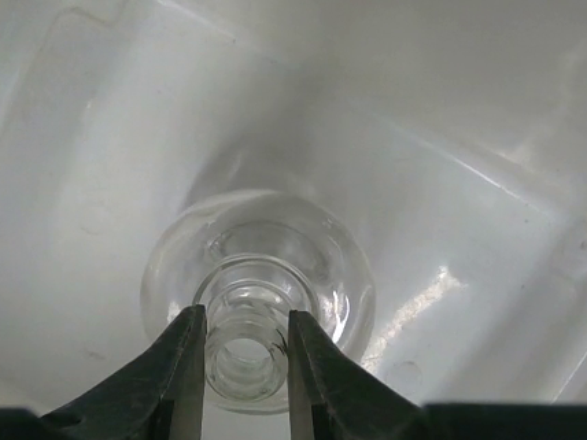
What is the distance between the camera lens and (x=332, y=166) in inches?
8.65

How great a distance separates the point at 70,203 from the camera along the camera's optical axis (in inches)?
8.69

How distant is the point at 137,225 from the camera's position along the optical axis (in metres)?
0.22

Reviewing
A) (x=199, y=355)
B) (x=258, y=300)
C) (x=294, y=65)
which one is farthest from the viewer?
(x=294, y=65)

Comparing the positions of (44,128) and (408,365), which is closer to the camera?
(44,128)

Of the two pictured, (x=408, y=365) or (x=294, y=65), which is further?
(x=408, y=365)

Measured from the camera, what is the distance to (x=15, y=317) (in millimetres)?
231

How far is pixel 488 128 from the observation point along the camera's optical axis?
0.714 feet

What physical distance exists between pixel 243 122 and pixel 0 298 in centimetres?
13.3

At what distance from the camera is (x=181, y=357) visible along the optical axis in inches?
4.00

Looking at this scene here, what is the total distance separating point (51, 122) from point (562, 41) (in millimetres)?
200

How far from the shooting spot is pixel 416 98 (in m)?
0.21

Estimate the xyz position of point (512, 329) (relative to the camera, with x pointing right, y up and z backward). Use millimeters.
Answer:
(93, -47, -234)

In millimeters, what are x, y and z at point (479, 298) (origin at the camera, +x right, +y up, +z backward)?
(78, -33, -231)

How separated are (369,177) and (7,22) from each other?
155 millimetres

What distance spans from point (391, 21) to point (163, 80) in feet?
0.29

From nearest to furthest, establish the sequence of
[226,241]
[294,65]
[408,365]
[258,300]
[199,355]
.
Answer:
1. [199,355]
2. [258,300]
3. [226,241]
4. [294,65]
5. [408,365]

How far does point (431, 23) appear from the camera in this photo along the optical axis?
0.21m

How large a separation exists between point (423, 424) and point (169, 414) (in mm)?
48

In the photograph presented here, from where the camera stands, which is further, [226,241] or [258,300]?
[226,241]

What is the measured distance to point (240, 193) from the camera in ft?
0.69

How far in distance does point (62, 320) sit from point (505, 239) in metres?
0.19

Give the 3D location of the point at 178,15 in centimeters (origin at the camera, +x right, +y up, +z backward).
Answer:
(-4.4, 7.8, -20.7)
